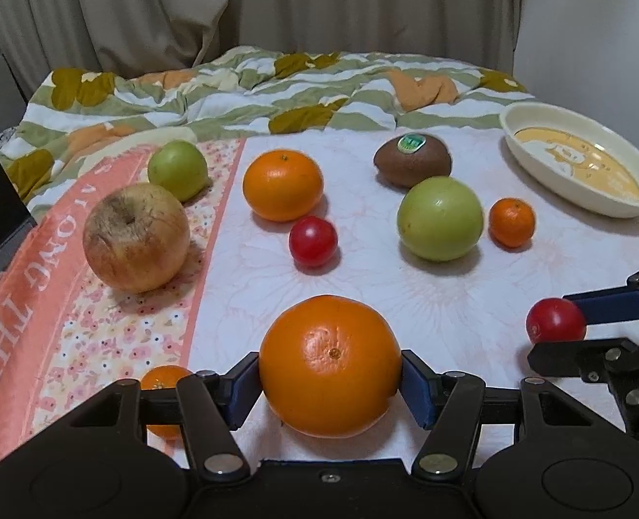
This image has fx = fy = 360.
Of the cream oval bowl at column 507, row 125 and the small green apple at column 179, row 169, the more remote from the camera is the cream oval bowl.
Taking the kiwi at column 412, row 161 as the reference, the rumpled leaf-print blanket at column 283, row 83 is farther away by 692 mm.
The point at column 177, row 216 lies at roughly 211 mm from the camera.
